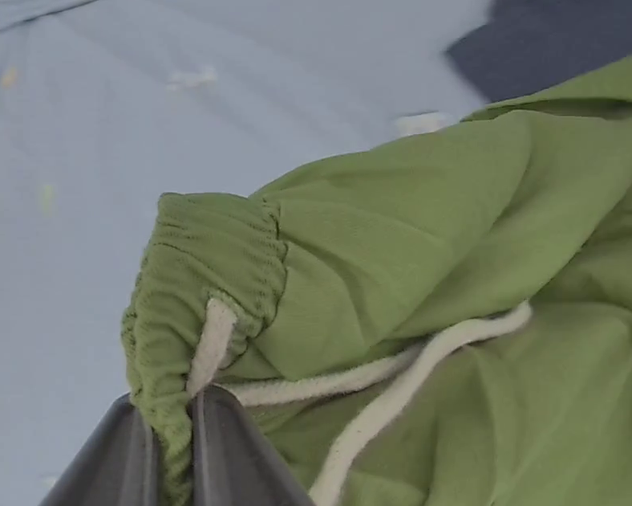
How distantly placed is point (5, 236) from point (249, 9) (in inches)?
14.72

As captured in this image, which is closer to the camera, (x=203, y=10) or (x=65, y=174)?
(x=65, y=174)

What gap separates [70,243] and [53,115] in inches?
7.05

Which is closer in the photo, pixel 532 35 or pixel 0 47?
pixel 532 35

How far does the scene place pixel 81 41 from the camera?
0.429m

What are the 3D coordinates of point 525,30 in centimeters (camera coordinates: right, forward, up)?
(20.6, 35.2, 18.8)

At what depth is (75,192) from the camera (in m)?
0.363

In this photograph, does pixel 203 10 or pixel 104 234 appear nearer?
pixel 104 234

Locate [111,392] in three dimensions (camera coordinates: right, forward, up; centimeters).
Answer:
(-15.7, 30.6, -11.9)

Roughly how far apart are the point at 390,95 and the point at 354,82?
0.036 meters

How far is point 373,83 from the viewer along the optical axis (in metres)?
0.365

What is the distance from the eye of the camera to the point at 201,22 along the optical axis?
41.1 centimetres

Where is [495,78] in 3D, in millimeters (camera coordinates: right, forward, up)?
(162, 345, 140)

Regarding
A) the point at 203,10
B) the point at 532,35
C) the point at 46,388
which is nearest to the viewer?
the point at 46,388

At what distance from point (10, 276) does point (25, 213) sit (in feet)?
0.235

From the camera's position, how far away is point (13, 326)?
32.8 centimetres

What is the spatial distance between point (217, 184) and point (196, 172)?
2.6 cm

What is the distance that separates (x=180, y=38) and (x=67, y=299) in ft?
1.018

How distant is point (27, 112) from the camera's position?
0.403m

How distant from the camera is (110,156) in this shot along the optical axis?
37.1 cm

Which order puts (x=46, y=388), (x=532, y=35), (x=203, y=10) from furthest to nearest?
(x=203, y=10)
(x=532, y=35)
(x=46, y=388)

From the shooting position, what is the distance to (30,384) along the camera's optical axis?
0.310 metres

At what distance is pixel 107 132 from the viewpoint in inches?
14.98
